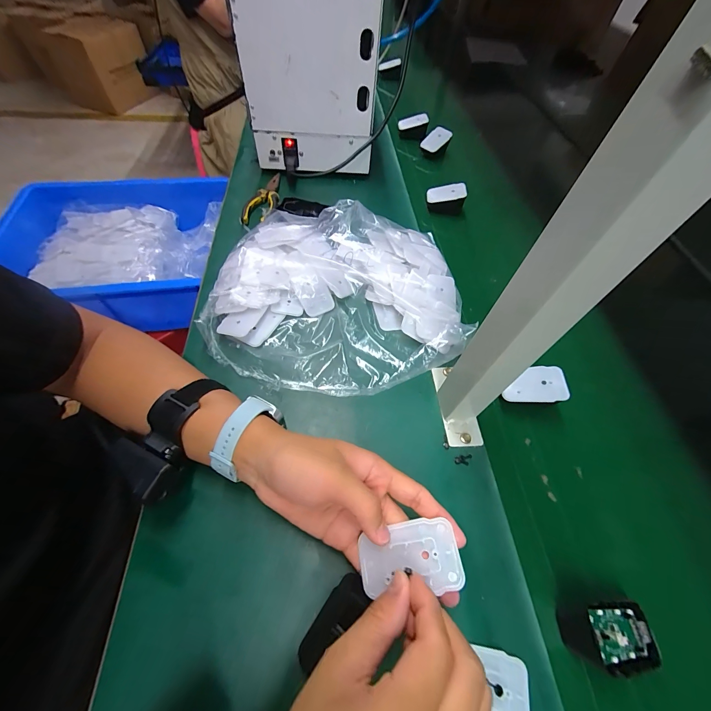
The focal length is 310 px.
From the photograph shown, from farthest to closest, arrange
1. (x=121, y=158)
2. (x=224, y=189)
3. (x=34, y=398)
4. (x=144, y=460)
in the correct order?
(x=121, y=158), (x=224, y=189), (x=34, y=398), (x=144, y=460)

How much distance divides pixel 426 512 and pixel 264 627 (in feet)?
0.54

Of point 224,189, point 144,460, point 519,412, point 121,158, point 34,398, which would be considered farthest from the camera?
point 121,158

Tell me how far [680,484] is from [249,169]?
823 millimetres

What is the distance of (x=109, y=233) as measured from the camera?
0.71 meters

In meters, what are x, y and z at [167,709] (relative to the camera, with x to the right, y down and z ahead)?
(-0.132, 0.248, 0.216)

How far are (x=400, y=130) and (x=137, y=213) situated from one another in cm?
68.0

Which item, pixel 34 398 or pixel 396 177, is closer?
pixel 34 398

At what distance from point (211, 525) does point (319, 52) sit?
0.64m

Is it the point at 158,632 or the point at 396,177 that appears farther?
the point at 396,177

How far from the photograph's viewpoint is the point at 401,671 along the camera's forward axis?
14.7 centimetres

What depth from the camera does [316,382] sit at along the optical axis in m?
0.37

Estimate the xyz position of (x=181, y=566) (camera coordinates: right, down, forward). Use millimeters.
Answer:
(-151, 183, 268)

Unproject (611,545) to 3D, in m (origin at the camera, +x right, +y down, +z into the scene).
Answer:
(0.258, 0.192, 0.311)

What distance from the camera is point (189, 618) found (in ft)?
0.81

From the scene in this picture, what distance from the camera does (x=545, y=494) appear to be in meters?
0.33

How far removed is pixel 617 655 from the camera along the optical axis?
0.788 feet

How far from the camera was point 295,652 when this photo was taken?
0.795 feet

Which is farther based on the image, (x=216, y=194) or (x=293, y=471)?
(x=216, y=194)

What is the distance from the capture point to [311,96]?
507 mm

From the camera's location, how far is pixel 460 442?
0.34 meters

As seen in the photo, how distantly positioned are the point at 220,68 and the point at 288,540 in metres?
1.42

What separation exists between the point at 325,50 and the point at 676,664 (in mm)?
815
